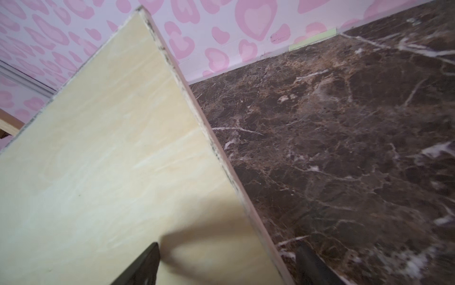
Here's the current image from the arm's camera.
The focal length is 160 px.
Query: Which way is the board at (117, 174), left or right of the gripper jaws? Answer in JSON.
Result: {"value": "left"}
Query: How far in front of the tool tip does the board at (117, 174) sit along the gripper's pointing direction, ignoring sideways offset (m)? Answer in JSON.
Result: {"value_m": 0.017}
